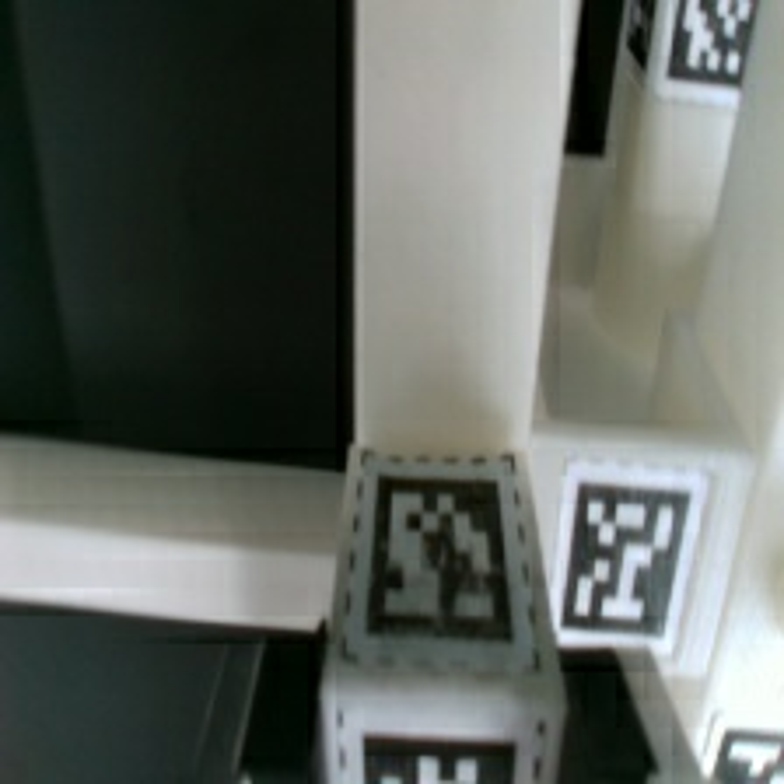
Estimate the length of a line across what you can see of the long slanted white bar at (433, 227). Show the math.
Physical size ~ 3.0 cm
Opposite edges: (358, 227), (551, 227)
Size in the image = 551 - 358 = 193 px
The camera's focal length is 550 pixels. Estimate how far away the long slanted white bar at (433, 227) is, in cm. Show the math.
Depth = focal length * physical size / size in the image = 550 * 3.0 / 193 = 8.5 cm
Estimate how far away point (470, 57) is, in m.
0.078
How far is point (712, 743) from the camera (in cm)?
11.6
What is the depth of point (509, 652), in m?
0.066
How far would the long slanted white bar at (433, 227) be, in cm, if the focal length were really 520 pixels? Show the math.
Depth = focal length * physical size / size in the image = 520 * 3.0 / 193 = 8.1 cm
